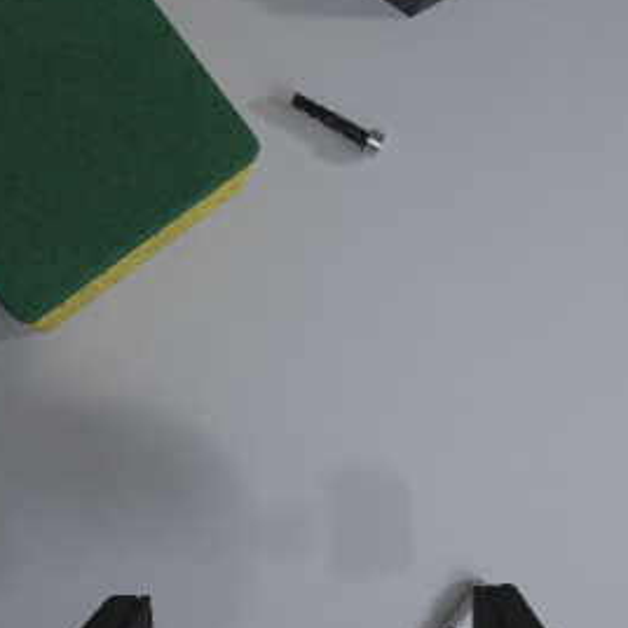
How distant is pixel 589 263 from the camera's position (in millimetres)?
230

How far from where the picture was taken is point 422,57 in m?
0.223

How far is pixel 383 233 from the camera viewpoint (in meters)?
0.214

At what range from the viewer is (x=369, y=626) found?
20.1 centimetres

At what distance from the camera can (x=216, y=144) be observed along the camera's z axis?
171mm

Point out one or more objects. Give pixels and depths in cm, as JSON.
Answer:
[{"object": "bolt", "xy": [340, 125], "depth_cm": 20.9}]

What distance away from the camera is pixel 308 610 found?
0.646ft

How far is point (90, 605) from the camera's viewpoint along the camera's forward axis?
184 mm
